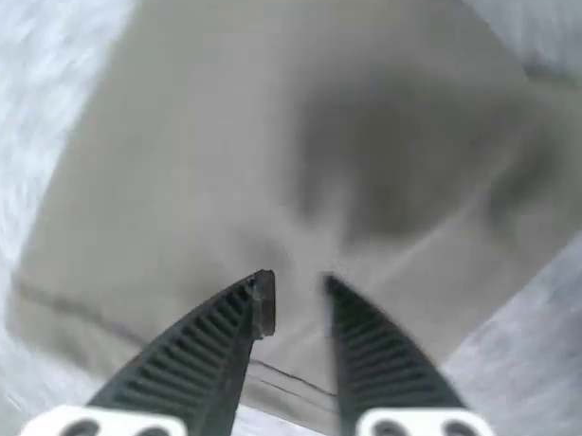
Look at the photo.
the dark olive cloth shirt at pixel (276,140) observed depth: 16 cm
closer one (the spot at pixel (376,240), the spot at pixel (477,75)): The spot at pixel (477,75)
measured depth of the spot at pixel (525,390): 18 cm
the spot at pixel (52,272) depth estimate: 18 cm
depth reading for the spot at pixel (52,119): 16 cm
